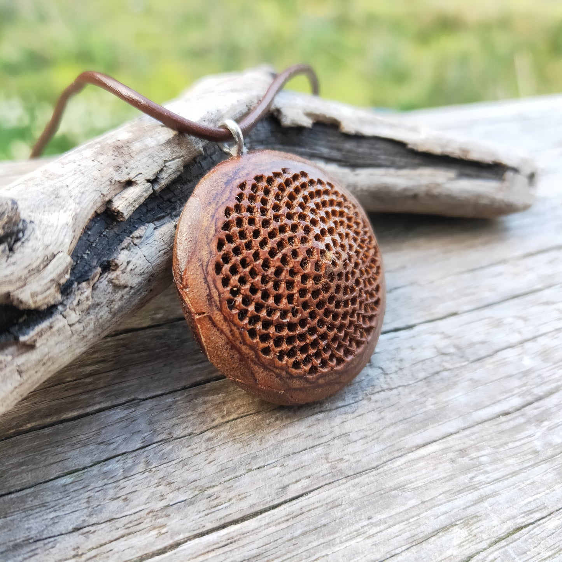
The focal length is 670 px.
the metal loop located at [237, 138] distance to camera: 12.5 cm
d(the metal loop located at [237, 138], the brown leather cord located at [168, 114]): 1.3 cm
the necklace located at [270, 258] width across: 3.6 cm
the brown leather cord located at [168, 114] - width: 0.3 cm
